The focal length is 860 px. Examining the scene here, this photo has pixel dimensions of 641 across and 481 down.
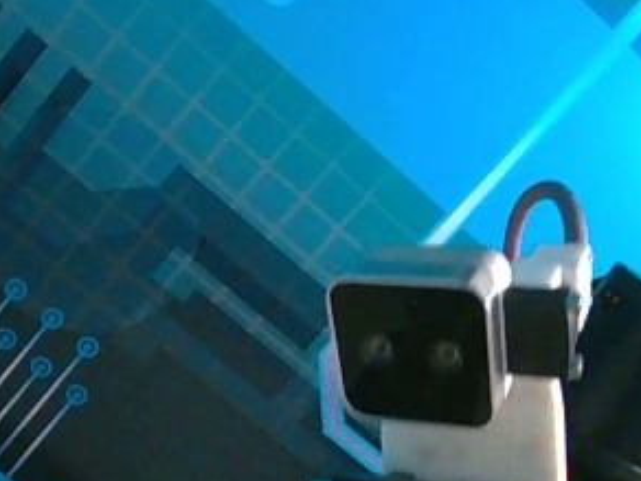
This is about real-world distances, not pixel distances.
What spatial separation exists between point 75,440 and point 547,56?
49.7 centimetres

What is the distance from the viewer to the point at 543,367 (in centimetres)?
21.0

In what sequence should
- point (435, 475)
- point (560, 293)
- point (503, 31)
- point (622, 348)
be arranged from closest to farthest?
1. point (560, 293)
2. point (435, 475)
3. point (622, 348)
4. point (503, 31)

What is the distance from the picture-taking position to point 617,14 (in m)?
0.650

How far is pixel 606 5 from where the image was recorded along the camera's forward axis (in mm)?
649

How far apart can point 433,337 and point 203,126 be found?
505mm

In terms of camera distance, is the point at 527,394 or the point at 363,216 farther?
the point at 363,216

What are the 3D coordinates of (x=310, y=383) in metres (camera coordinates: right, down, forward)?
(-0.007, 0.120, 0.711)

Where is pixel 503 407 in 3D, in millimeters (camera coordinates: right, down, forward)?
(47, 43, 216)

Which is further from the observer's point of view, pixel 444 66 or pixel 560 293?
pixel 444 66

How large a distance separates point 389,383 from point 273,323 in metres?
0.495

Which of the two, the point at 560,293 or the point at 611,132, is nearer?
the point at 560,293

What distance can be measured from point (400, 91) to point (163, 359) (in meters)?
0.291

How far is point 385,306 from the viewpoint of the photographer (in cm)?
20.7

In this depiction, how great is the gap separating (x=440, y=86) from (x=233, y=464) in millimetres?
356

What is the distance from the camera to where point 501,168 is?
0.674 m

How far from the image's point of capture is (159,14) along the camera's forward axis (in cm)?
66.9

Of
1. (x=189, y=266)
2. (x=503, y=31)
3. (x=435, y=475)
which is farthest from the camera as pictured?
(x=189, y=266)

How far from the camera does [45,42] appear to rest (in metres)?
0.677

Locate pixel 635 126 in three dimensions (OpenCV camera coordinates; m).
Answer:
(0.249, -0.090, 0.664)

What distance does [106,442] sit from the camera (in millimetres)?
727

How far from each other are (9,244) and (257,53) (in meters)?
0.251

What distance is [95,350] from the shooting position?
0.714 metres
